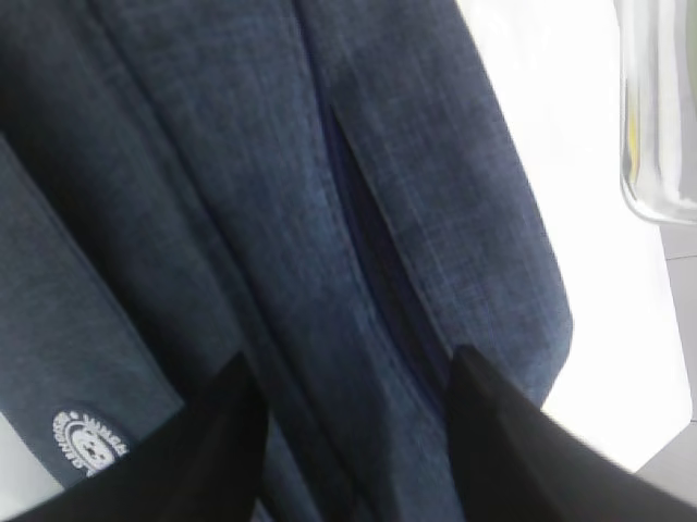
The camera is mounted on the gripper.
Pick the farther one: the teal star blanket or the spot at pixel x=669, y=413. No teal star blanket in view, so I can't say.
farther from camera: the spot at pixel x=586, y=449 than the spot at pixel x=19, y=301? No
Give a pixel on the dark slit, and its distance along the optical axis in inches. x=371, y=238, 4.6in
What's the distance between the spot at pixel x=424, y=344 and the spot at pixel x=323, y=318 (inches)? 1.0in
